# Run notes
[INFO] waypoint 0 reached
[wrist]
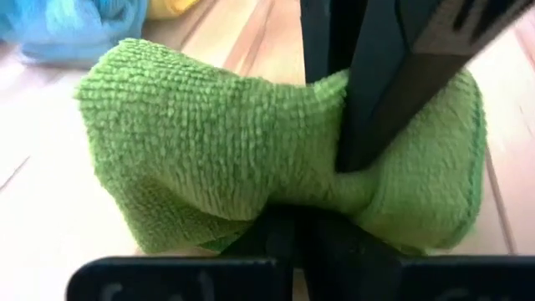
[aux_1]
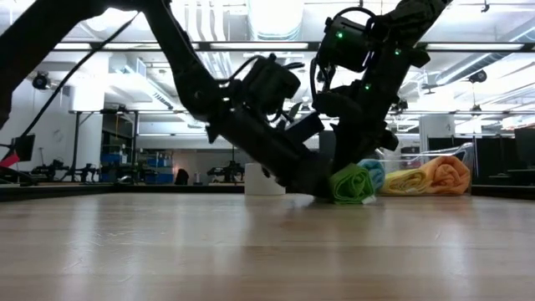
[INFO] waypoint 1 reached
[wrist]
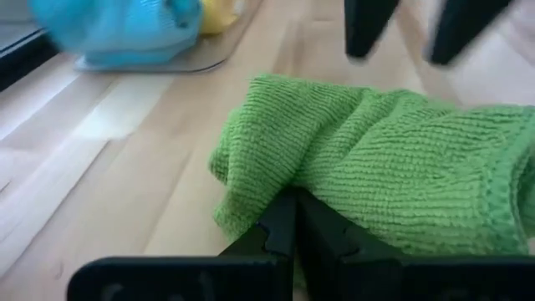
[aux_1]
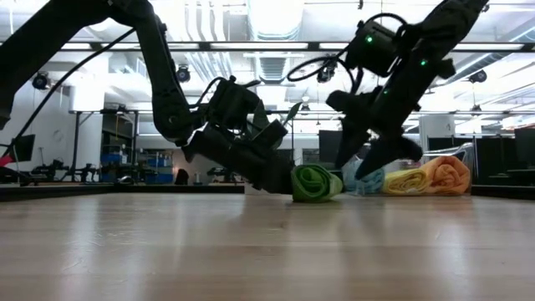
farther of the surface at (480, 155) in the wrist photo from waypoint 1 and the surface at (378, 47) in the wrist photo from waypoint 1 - The surface at (378, 47) in the wrist photo from waypoint 1
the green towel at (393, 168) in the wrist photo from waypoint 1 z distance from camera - 8.8 cm
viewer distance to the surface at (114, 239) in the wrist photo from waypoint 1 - 11.8 cm
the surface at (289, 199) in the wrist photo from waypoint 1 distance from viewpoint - 9.3 cm
